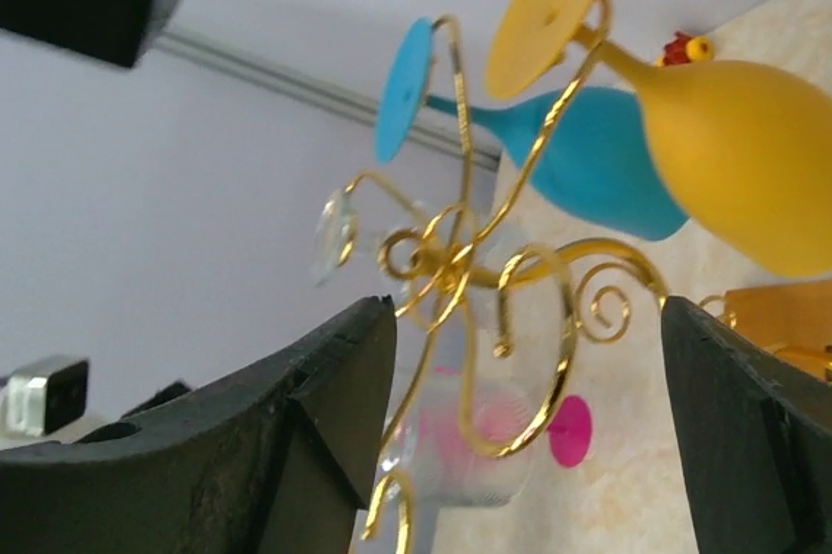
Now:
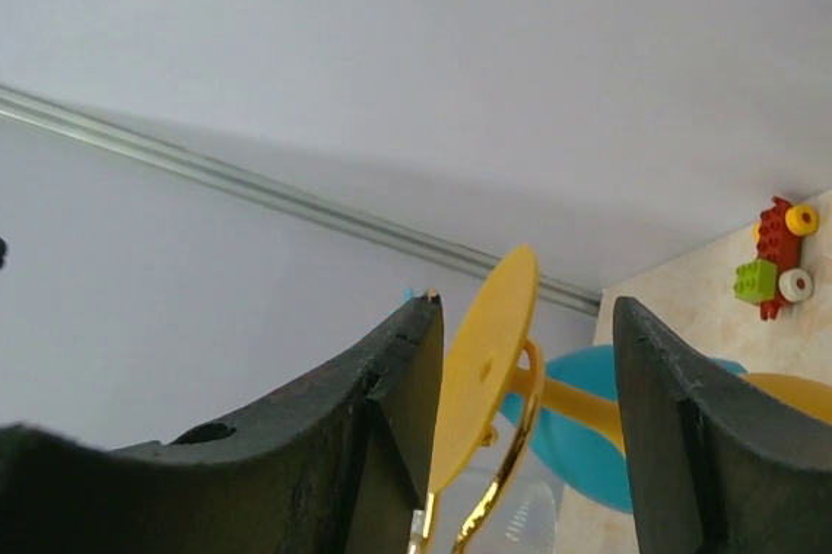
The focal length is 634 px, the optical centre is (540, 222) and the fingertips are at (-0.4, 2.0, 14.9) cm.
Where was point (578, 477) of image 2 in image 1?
[564, 182]
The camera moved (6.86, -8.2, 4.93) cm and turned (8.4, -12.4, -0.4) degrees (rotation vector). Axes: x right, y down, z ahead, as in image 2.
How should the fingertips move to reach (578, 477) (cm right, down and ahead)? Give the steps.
In image 1: (564, 182)
Lens distortion: small
Corrected for the turn = (564, 182) rotated by (-8.4, 12.4, 0.4) degrees = (705, 276)
Parallax in y = 276 - 477 = -201 px
Pixels from centre = 276 - 222 = 54 px
Depth = (focal length · move down - pixels from centre · move ahead) / parallax = (634 · (-8.2) - 54 · 4.93) / (-201) = (-5198.8 - 266.22) / (-201) = -5465.02 / (-201) = 27.2 cm
Right of the camera = (x - centre x) · depth / focal length = (578 - 540) · 27.2 / 634 = 1.6 cm
Down from the camera = (y - centre y) · depth / focal length = (477 - 222) · 27.2 / 634 = 10.9 cm
Offset = (right, down, depth) - fingertips = (1.6, 10.9, 27.2) - (-0.4, 2.0, 14.9) = (2.0, 8.9, 12.3) cm
Would closing now pinch that exact spot? no
